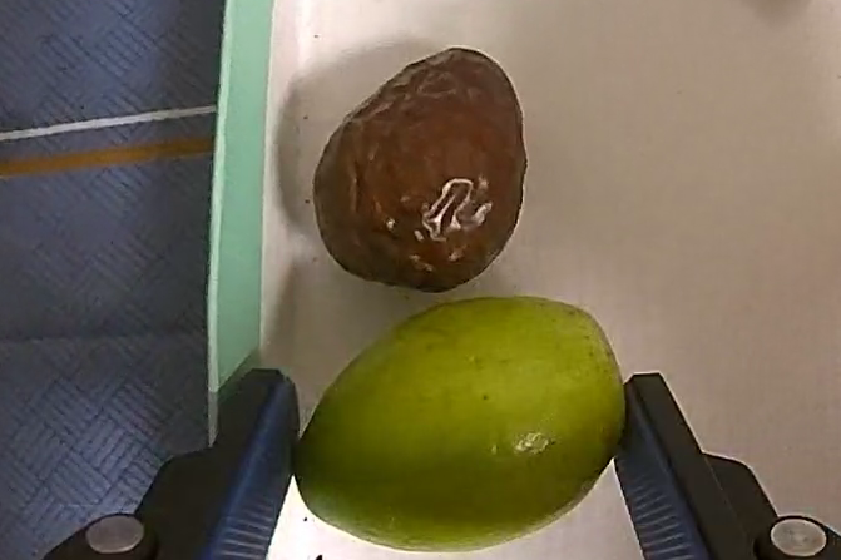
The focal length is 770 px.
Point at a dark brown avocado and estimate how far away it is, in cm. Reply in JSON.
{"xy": [420, 165], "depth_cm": 11.8}
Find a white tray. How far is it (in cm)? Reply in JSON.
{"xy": [257, 3], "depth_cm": 12.8}
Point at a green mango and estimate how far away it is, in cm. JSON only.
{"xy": [460, 420], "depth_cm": 10.3}
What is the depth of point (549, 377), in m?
0.108
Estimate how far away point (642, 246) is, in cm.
14.5
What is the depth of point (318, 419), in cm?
11.2
